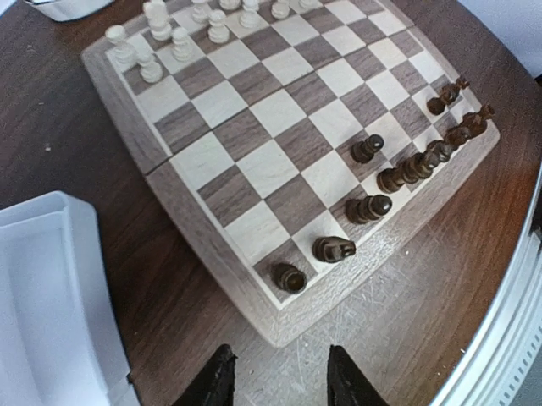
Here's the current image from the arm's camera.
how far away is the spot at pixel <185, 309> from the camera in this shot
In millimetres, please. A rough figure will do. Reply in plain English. That's 187 mm.
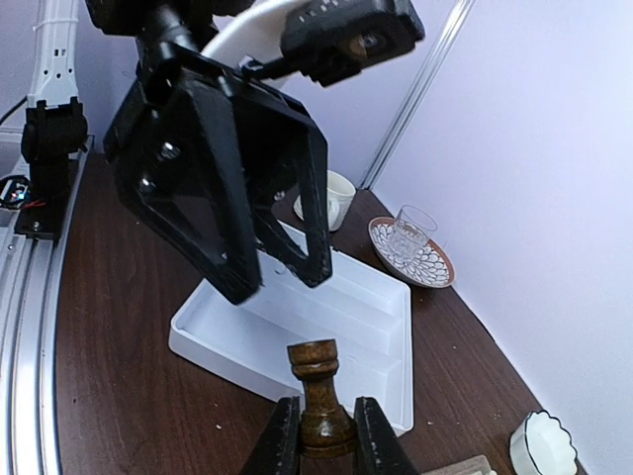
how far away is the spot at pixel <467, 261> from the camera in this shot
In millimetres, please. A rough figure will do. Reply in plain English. That's 697 mm.
